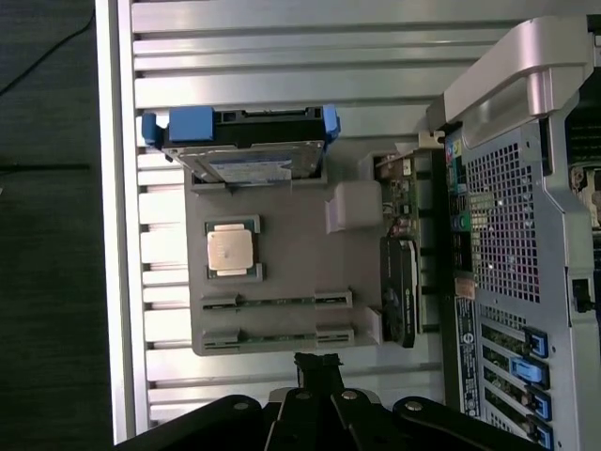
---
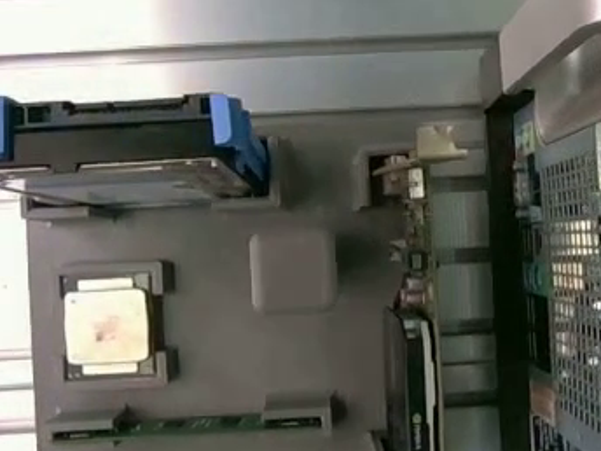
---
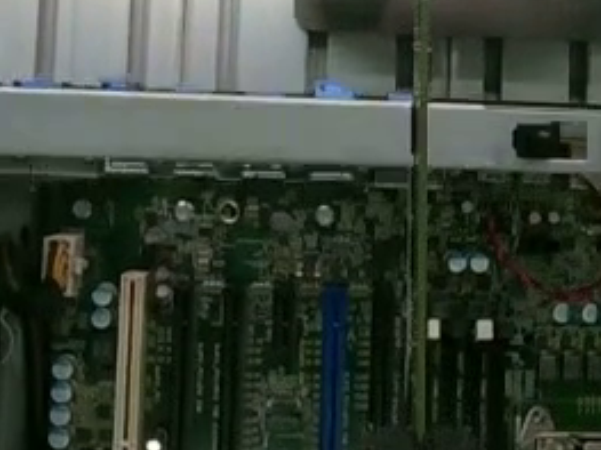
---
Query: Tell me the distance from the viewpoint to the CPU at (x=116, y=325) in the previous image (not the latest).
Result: 36.2 centimeters
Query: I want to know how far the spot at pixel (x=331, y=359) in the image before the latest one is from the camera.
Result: 36.9 centimeters
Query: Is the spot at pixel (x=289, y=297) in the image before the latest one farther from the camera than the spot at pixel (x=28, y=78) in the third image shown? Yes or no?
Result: no
